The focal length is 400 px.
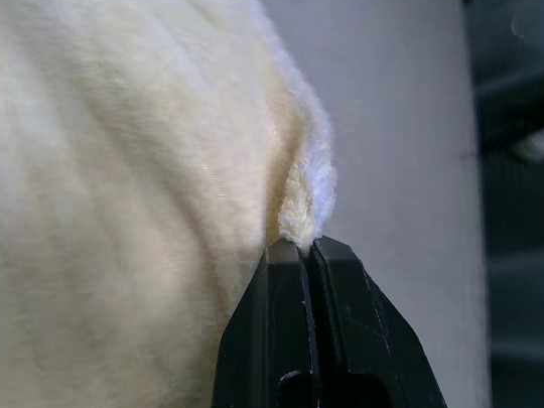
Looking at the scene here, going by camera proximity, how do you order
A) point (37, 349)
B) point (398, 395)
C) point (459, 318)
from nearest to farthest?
point (398, 395)
point (37, 349)
point (459, 318)

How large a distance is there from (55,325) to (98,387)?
16 mm

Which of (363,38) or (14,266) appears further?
(363,38)

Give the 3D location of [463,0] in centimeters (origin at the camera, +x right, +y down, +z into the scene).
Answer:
(7.9, -8.4, 16.5)

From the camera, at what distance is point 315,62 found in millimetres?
138

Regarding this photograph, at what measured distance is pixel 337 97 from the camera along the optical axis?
0.135m

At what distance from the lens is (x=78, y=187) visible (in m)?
0.091

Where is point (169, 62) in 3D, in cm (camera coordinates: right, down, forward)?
(-2.6, -3.6, 10.0)

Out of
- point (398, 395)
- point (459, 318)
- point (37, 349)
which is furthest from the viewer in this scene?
point (459, 318)

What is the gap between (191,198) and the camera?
9.3cm

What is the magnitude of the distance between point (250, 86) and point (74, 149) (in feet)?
0.157

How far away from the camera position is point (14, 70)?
9.8cm

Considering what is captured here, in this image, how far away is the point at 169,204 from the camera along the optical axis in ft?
0.303

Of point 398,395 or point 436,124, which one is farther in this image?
point 436,124

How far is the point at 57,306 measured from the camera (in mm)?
83

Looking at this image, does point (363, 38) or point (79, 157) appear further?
point (363, 38)

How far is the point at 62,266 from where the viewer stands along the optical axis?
0.086 m

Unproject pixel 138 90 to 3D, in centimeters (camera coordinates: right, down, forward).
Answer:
(-3.2, -2.7, 9.6)

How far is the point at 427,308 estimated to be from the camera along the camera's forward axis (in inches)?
4.66

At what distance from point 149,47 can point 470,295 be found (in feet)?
0.382

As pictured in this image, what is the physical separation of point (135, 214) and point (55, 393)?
0.040m

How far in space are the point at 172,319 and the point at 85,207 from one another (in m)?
0.033

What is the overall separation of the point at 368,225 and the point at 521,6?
369 mm
